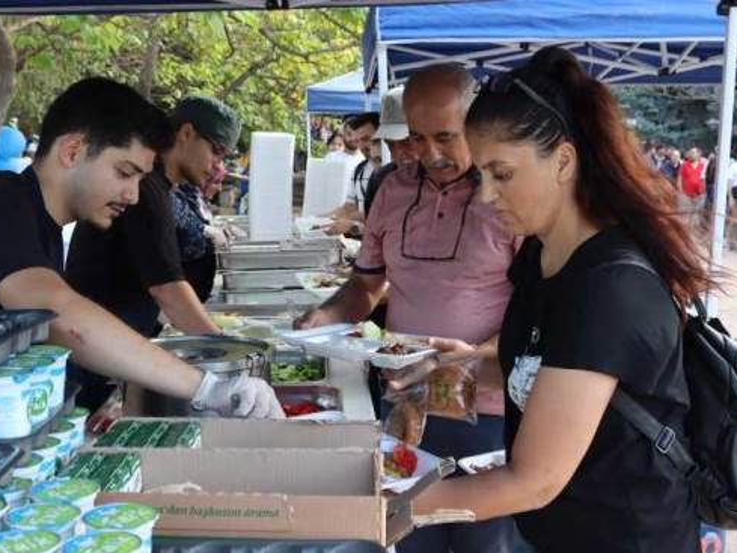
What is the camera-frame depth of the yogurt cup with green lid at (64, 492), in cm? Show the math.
Opposite edges: (32, 485), (97, 498)
Actual size across the line of sight ≈ 9.5 cm
Size in the image = √((97 - 32)² + (498 - 485)²) = 66 px
Focal length ≈ 960 px
Depth = focal length × actual size / size in the image = 960 × 9.5 / 66 = 138.2 cm
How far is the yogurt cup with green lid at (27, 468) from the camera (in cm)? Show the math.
Opposite edges: (12, 470), (42, 469)
Actual size across the line of sight ≈ 4.6 cm
Size in the image = √((42 - 12)² + (470 - 469)²) = 30 px
Depth = focal length × actual size / size in the image = 960 × 4.6 / 30 = 147.2 cm
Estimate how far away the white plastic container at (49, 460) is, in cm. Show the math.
Opposite edges: (49, 435), (49, 477)
Actual size across the line of sight ≈ 6.9 cm
Size in the image = 477 - 435 = 42 px
Depth = focal length × actual size / size in the image = 960 × 6.9 / 42 = 157.7 cm
